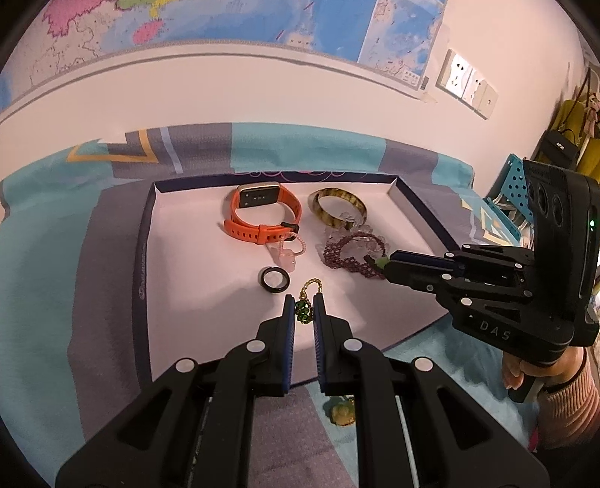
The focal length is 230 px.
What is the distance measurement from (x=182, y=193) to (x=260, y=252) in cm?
9.7

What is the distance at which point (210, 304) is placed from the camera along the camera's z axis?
0.483ft

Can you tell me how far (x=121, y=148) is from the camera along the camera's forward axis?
20.1 cm

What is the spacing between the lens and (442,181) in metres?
0.46

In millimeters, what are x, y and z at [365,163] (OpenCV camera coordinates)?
(106, -131, 360)

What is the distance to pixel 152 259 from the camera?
15.5 cm

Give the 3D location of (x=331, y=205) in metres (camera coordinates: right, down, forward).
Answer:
(0.033, -0.041, 0.252)

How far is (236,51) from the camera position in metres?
0.19

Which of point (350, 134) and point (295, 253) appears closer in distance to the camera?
point (295, 253)

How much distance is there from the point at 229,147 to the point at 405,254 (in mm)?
238

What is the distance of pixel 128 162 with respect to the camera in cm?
21.9

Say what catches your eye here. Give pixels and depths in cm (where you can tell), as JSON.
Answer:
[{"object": "black ring", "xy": [276, 280]}, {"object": "patterned cloth", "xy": [41, 240]}, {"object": "orange watch", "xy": [263, 214], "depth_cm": 21.6}, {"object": "green beaded charm", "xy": [303, 312], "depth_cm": 12.3}, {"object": "mottled bangle", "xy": [339, 207]}, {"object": "shallow white-lined tray", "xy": [150, 240], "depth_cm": 15.4}]

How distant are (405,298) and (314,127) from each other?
10.07 inches

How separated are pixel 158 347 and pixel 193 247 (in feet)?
0.28

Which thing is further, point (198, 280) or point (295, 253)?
point (295, 253)

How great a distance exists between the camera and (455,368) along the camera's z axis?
14.8 centimetres

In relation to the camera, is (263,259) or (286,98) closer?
(263,259)

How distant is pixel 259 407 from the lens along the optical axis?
0.11 metres
